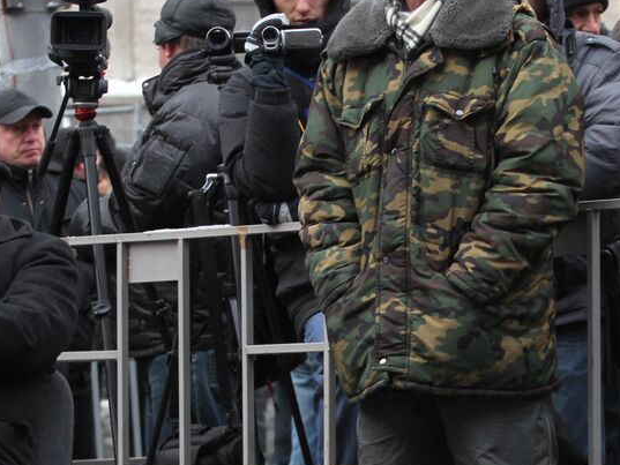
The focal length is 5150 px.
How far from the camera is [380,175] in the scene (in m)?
13.9

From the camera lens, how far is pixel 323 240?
554 inches

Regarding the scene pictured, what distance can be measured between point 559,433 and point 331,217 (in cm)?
88

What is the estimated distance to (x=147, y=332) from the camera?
17.3 meters

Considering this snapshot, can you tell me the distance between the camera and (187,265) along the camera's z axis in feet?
52.9

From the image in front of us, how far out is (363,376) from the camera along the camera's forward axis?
13.8 meters

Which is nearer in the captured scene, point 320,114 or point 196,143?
point 320,114

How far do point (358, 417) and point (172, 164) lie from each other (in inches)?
115

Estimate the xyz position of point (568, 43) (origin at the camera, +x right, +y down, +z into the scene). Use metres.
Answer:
(0.77, -0.56, 15.32)

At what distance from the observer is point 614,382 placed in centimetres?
1559

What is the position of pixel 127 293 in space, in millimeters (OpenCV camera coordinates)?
(-594, 199, 16781)

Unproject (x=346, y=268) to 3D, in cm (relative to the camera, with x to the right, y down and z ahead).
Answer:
(10, 10, 1392)

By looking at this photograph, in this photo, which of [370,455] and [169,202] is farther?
[169,202]

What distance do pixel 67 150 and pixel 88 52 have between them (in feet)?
2.08

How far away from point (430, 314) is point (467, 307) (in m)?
0.10

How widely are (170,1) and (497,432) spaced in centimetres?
520

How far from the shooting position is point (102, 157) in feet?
56.0

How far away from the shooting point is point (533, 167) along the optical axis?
1366cm

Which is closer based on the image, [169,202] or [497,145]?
[497,145]

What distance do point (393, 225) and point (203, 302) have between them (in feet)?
9.09

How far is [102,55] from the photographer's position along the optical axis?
17066mm
